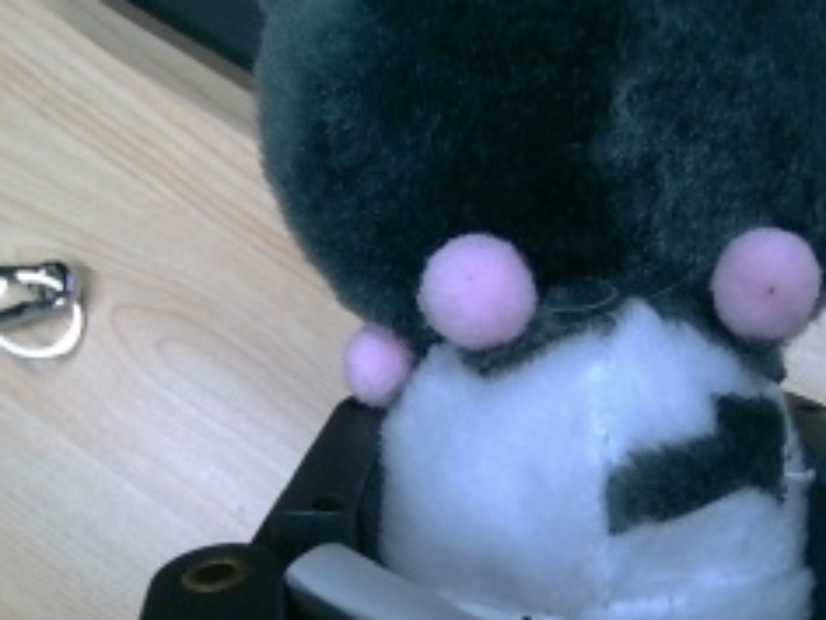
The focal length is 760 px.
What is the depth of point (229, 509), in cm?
25.9
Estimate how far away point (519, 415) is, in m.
0.076
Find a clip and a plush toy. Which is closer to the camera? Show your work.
Clip: at (47, 281), depth: about 26.4 cm
Plush toy: at (579, 173), depth: about 7.3 cm
Compare the depths: 7.3 < 26.4
Answer: plush toy
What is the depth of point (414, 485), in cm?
8.2
